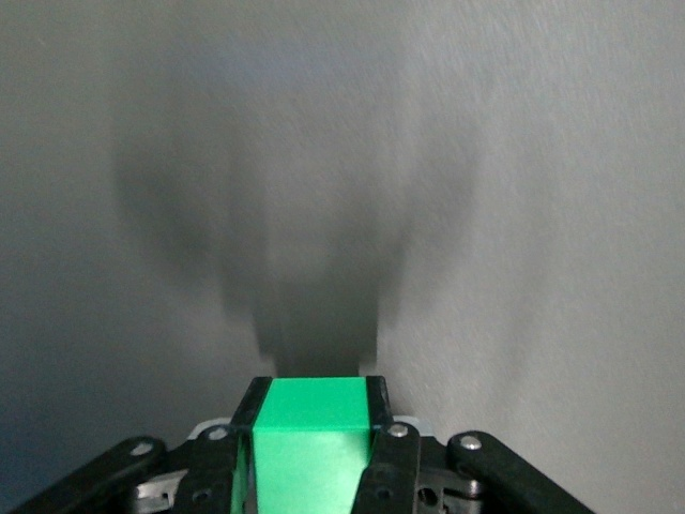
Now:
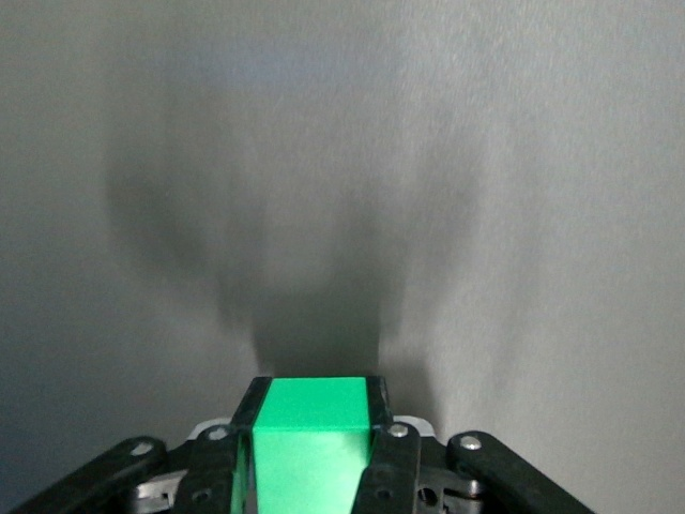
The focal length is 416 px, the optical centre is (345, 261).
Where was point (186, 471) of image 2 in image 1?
on the gripper
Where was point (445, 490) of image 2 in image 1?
on the gripper
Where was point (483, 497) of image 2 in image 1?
on the gripper
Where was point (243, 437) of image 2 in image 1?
on the gripper
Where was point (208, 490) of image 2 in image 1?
on the gripper
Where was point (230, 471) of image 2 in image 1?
on the gripper
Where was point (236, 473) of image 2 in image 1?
on the gripper
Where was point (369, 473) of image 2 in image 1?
on the gripper
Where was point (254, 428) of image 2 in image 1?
on the gripper
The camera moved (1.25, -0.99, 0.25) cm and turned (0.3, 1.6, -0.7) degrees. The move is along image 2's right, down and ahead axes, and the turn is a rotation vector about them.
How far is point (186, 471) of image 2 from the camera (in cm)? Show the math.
Same point in image 1: it moves with the camera, so can't triangulate
Depth by eye: about 9.4 cm
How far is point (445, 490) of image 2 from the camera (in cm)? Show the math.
Same point in image 1: it moves with the camera, so can't triangulate
Depth by eye: about 10.6 cm
